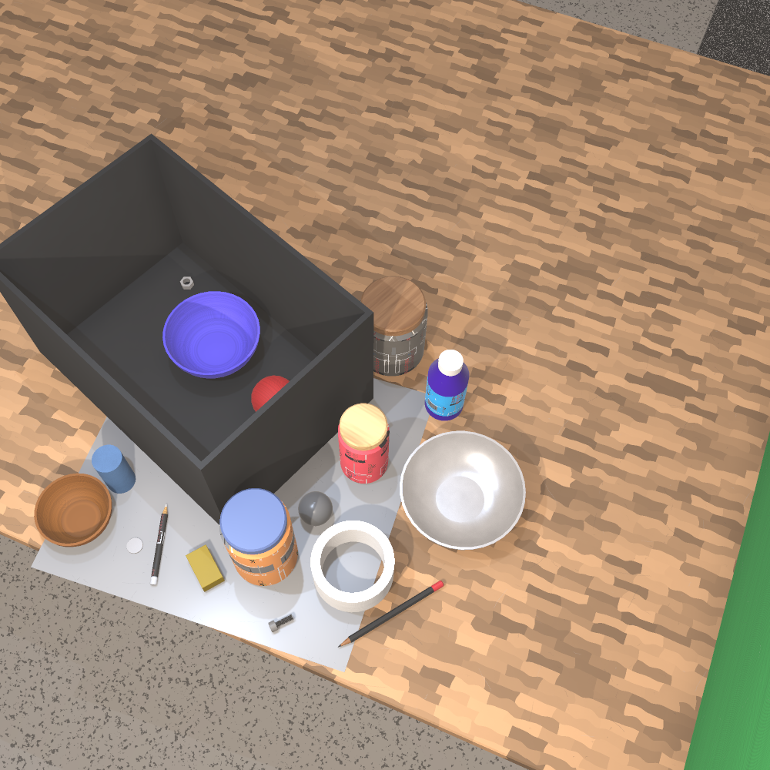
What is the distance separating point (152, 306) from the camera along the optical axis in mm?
1287

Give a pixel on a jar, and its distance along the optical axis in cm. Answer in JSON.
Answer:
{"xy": [396, 324], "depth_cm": 114.3}

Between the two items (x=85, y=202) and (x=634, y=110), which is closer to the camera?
(x=85, y=202)

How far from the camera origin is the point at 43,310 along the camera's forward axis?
1.195 meters

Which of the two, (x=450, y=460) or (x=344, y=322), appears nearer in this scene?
(x=344, y=322)

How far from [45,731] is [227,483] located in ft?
3.902

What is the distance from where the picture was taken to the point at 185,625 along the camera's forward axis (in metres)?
2.005

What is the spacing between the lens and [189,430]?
1.203 m

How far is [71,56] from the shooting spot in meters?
1.504

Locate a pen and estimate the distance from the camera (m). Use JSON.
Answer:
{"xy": [159, 547], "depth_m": 1.126}

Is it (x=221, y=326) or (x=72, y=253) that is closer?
(x=72, y=253)

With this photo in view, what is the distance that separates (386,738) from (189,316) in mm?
1087

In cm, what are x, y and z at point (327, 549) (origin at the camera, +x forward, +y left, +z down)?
(111.4, 6.9, 19.9)

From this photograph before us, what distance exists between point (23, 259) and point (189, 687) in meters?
1.155

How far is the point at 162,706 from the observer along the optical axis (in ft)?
6.328

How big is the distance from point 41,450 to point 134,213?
33.2 centimetres

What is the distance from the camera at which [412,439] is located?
1.204 m

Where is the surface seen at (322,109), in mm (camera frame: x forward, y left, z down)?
(1459, 100, -437)

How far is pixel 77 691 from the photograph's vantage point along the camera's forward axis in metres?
1.941
